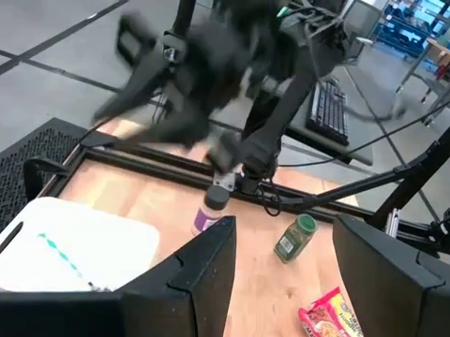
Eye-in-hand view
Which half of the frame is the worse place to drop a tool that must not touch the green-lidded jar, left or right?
Right
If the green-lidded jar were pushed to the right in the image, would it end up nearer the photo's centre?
No
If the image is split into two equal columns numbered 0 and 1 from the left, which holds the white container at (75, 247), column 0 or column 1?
Column 0
